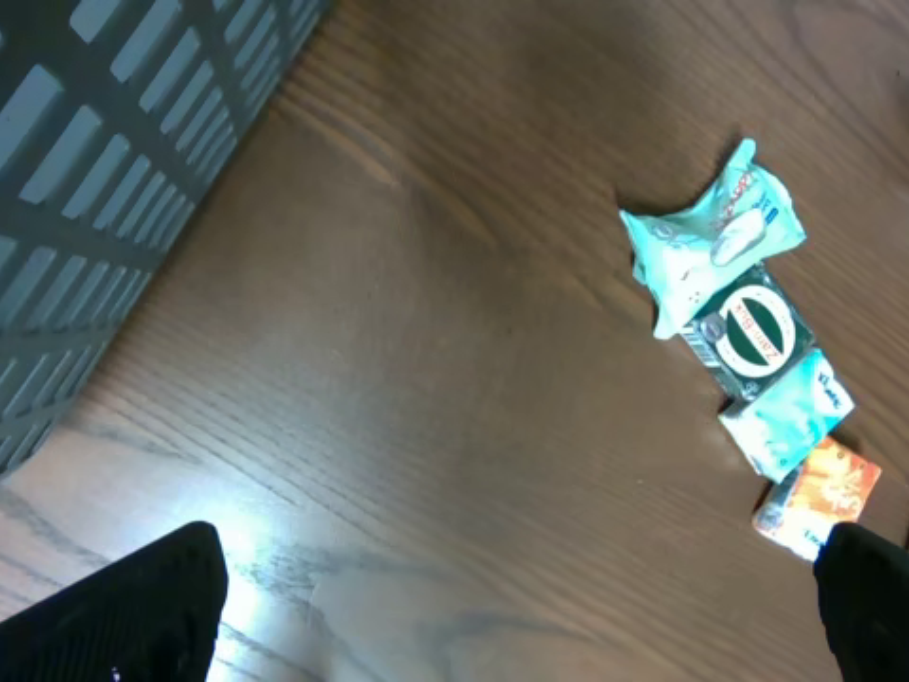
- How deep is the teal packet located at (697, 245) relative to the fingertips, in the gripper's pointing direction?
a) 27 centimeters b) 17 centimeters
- a
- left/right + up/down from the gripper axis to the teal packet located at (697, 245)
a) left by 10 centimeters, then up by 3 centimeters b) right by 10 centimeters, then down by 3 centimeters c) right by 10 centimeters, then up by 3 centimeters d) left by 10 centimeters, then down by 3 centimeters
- b
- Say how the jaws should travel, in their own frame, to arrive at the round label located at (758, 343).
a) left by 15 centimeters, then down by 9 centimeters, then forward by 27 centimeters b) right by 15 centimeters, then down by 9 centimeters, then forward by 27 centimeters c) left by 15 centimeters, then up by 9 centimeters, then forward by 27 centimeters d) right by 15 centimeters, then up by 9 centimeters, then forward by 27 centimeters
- b
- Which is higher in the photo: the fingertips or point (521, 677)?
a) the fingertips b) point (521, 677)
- a
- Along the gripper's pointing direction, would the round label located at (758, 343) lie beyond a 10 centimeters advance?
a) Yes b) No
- a
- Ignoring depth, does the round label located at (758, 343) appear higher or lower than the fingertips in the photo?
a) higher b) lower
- a
